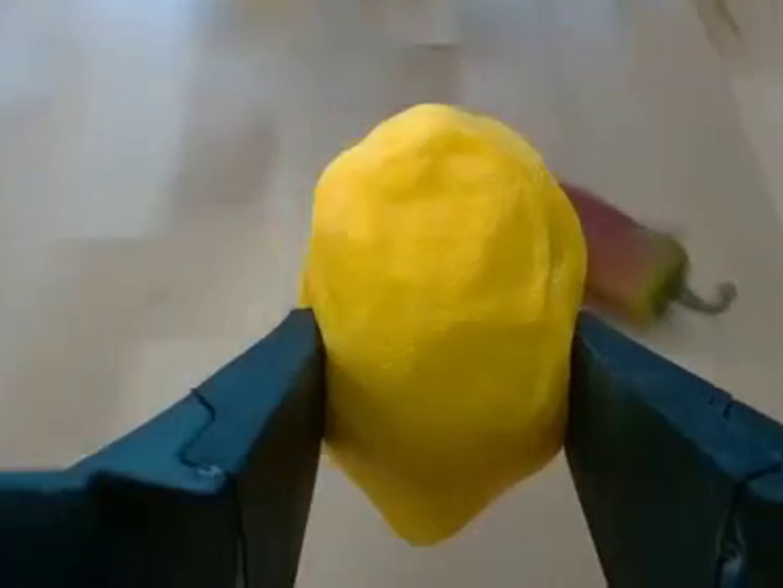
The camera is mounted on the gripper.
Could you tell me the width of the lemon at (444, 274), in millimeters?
36 millimeters, roughly.
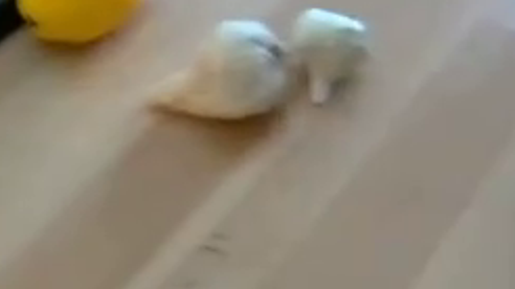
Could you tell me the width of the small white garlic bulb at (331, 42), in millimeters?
37 millimeters, roughly.
